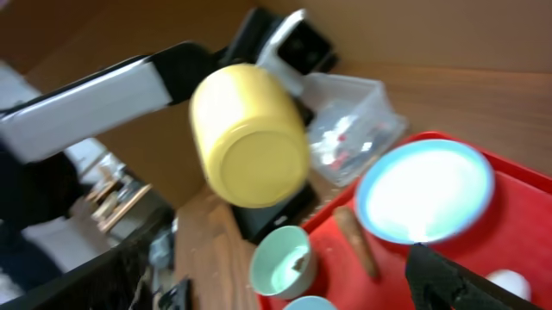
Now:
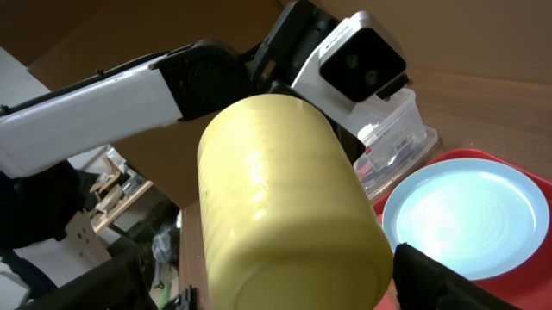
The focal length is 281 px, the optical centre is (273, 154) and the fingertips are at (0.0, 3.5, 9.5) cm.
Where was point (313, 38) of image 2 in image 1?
[269, 34]
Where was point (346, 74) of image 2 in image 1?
[294, 54]
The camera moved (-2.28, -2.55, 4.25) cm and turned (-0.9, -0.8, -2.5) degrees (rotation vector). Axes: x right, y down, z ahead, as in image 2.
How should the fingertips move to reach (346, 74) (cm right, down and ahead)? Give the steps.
In image 1: (294, 54)
Lens distortion: small
Without the rotation = (294, 54) rotated by (0.9, 0.8, 2.5) degrees = (303, 50)
Disparity in x = 303 − 346 = -43 px
Pixels from centre = 303 − 273 = 30 px
Depth = (focal length × move right − pixels from centre × move ahead) ÷ disparity = (281 × (-2.28) − 30 × 4.25) ÷ (-43) = (-640.68 − 127.5) ÷ (-43) = -768.18 ÷ (-43) = 17.9 cm
Right of the camera = (x − centre x) × depth ÷ focal length = (346 − 273) × 17.9 ÷ 281 = 4.7 cm
Down from the camera = (y − centre y) × depth ÷ focal length = (74 − 154) × 17.9 ÷ 281 = -5.1 cm
Offset = (right, down, depth) − fingertips = (4.7, -5.1, 17.9) − (0.0, 3.5, 9.5) = (4.7, -8.6, 8.4) cm
Would closing now pinch that exact spot? no
